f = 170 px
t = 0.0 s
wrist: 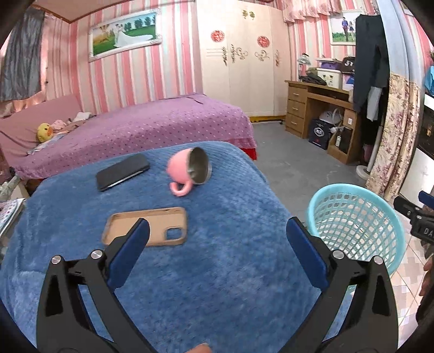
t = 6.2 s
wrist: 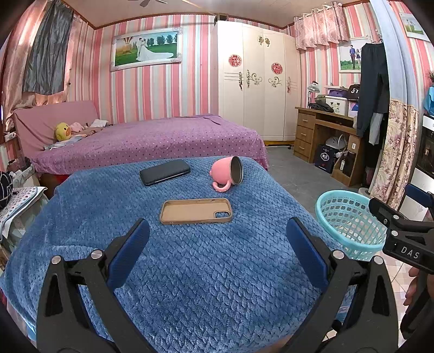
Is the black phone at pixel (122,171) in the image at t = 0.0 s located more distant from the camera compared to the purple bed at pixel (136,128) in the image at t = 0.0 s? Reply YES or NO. NO
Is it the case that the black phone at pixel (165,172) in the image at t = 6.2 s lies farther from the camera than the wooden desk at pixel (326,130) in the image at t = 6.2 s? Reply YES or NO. NO
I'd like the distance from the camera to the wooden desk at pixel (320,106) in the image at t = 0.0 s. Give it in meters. 1.706 metres
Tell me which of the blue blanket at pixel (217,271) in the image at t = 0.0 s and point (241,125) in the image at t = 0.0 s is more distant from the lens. point (241,125) in the image at t = 0.0 s
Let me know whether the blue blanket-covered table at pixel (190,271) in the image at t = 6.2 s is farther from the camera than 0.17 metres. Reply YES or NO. YES
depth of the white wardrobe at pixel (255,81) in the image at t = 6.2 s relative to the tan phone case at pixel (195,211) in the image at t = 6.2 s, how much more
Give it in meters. 1.991 metres
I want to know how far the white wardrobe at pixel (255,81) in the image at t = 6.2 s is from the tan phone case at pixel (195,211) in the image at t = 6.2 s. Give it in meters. 2.595 metres
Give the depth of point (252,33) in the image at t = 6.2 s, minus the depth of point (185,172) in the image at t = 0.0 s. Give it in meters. 1.689 metres
